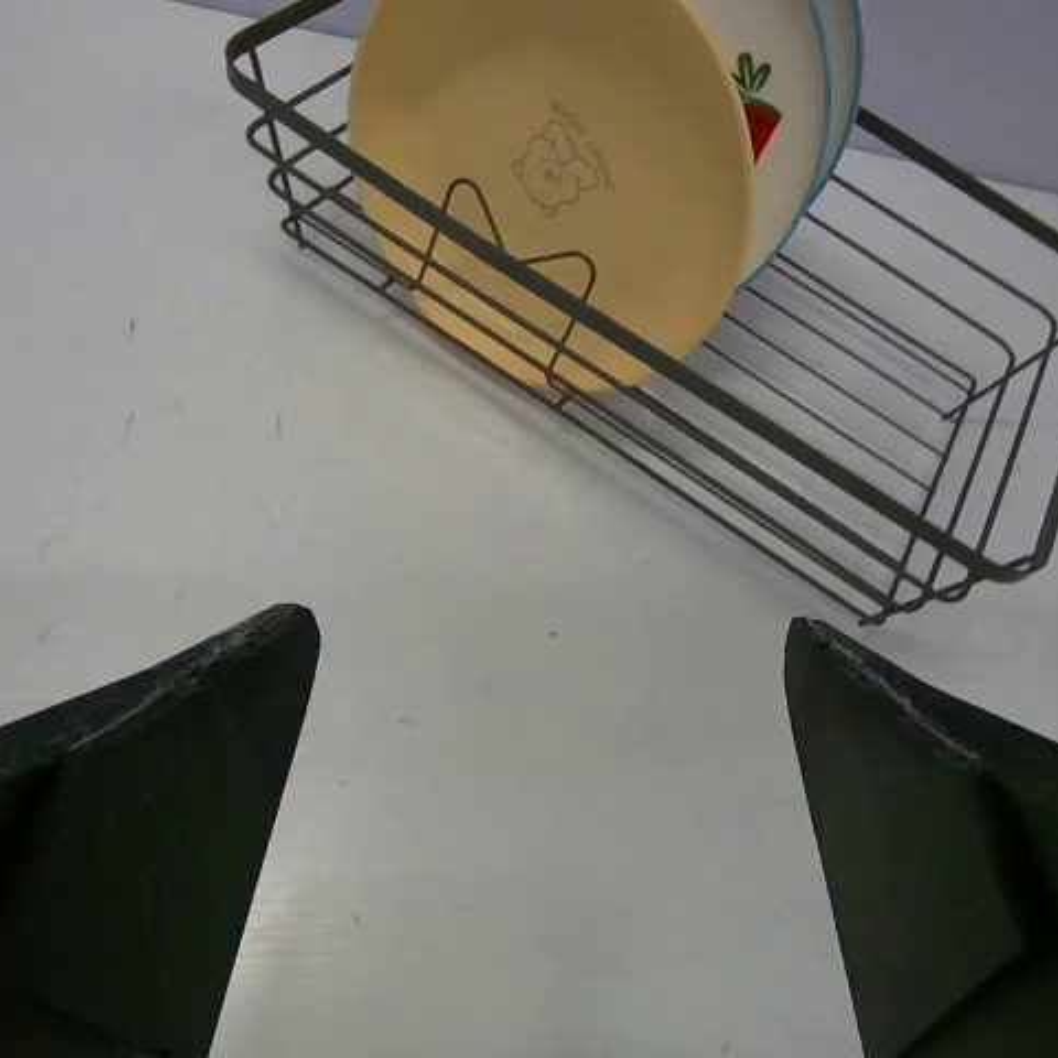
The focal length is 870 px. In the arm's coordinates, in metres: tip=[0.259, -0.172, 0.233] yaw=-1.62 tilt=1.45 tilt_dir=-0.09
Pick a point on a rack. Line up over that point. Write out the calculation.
Rack: at (876, 419)
Where the gripper would land: (379, 867)
Error right in the picture ≈ 0.265 m
Error up in the picture ≈ 0.278 m
Picture right, in the arm's axes = (cos(yaw), sin(yaw)) = (cos(-1.62), sin(-1.62)) = (-0.049, -0.999)
Picture up, in the arm's axes = (-sin(yaw), cos(yaw)) = (0.999, -0.049)
Move = error right × picture right + error up × picture up = 0.265 × (-0.049, -0.999) + 0.278 × (0.999, -0.049) = (0.265, -0.278) m
Goal = tip + move = (0.259, -0.172) + (0.265, -0.278) = (0.524, -0.450) m
Length of the move = √(0.265² + (-0.278)²) = 0.384 m
Lined up before the move (within 0.02 m)? 0.384 ≥ 0.02, so no
